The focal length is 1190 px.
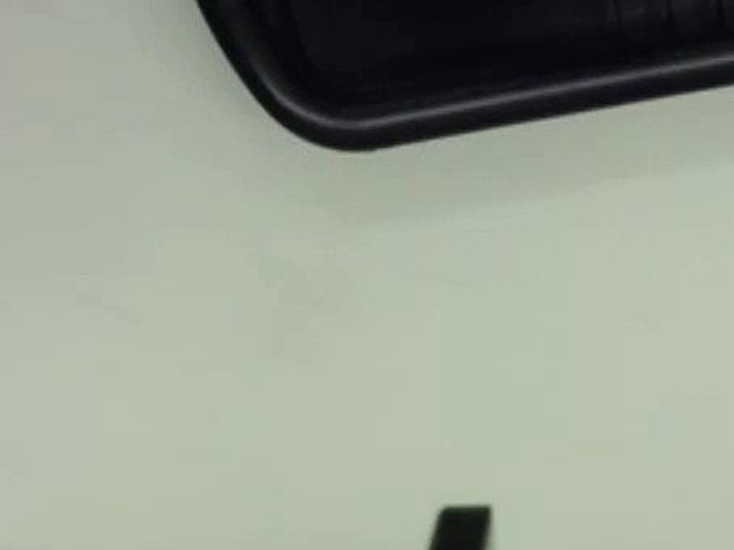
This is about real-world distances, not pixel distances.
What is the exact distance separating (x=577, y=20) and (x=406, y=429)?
0.160 metres

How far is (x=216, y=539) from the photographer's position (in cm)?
46.3

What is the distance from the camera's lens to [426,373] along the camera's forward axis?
1.448 feet

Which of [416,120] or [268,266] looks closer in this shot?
[416,120]

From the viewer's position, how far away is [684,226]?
42.2 cm

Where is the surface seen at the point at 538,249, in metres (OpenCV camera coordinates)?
(0.061, -0.010, 0.427)

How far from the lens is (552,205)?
42.3cm

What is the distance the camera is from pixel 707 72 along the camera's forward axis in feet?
1.262

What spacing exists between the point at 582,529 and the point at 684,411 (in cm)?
6.3

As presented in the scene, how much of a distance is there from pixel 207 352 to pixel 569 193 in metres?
0.142

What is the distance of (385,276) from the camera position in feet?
1.422

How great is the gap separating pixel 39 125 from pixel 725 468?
0.274 meters

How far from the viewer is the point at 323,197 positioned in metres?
0.428

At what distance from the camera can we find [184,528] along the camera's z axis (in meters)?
0.462

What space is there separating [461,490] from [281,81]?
0.542ft

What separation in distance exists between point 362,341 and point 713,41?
0.530 feet

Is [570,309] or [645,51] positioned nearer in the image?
[645,51]

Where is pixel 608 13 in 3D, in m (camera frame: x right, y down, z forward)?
(0.081, -0.088, 0.404)

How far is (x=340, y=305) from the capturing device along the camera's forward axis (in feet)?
1.432

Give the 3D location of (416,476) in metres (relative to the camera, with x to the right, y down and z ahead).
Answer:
(0.019, 0.076, 0.452)
